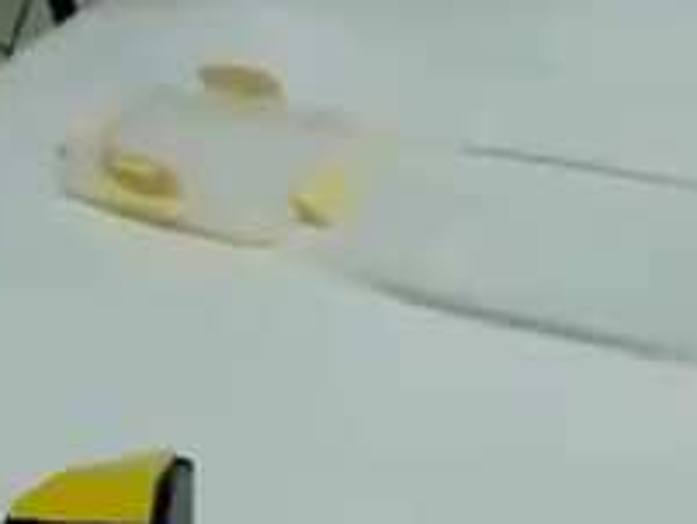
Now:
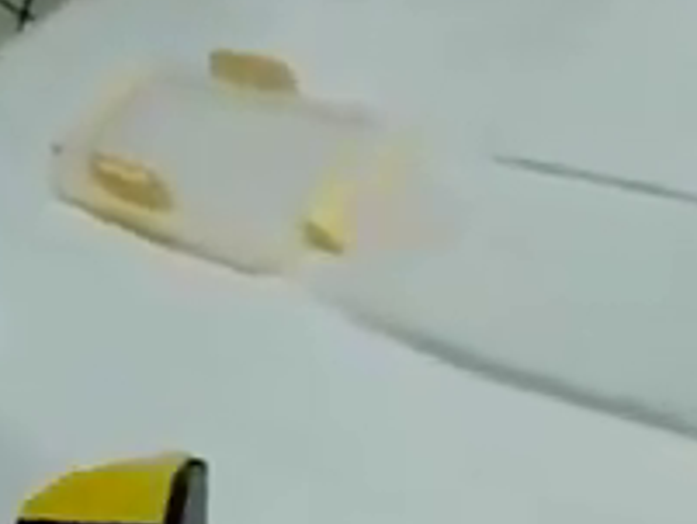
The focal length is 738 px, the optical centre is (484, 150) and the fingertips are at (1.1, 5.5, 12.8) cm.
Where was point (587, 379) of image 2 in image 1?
[552, 316]
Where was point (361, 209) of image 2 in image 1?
[345, 191]
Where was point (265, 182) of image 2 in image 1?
[261, 169]
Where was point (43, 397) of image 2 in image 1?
[68, 363]
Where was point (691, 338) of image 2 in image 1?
[641, 283]
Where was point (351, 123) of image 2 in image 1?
[329, 122]
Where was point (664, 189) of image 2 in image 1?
[615, 168]
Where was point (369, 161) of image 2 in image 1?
[349, 152]
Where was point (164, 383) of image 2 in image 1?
[169, 354]
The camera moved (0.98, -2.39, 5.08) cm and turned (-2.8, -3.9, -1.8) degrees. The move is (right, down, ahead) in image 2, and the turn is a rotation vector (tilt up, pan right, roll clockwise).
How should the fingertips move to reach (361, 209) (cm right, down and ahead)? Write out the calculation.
In image 1: (345, 191)
Lens distortion: small
With the camera's turn undone = (345, 191) rotated by (2.8, 3.9, 1.8) degrees = (396, 151)
Parallax in y = 151 - 209 = -58 px
Pixels from centre = 151 - 150 = 1 px
Depth = (focal length * move down - pixels from centre * move ahead) / parallax = (738 * (-2.39) - 1 * 5.08) / (-58) = (-1763.82 - 5.08) / (-58) = -1768.9 / (-58) = 30.5 cm
Right of the camera = (x - centre x) * depth / focal length = (361 - 484) * 30.5 / 738 = -5.1 cm
Down from the camera = (y - centre y) * depth / focal length = (209 - 150) * 30.5 / 738 = 2.4 cm
Offset = (right, down, depth) - fingertips = (-5.1, 2.4, 30.5) - (1.1, 5.5, 12.8) = (-6.2, -3.1, 17.7) cm
Would the fingertips close on that exact spot? no
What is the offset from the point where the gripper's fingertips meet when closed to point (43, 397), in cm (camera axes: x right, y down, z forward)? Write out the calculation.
In image 1: (68, 363)
Lens distortion: too large to triangulate
Depth by eye ~ 24.2 cm
Right of the camera ~ -17.4 cm
Down from the camera ~ 9.8 cm
Offset = (right, down, depth) - fingertips = (-17.4, 9.8, 24.2) - (1.1, 5.5, 12.8) = (-18.5, 4.3, 11.4) cm
Would the fingertips close on that exact spot? no
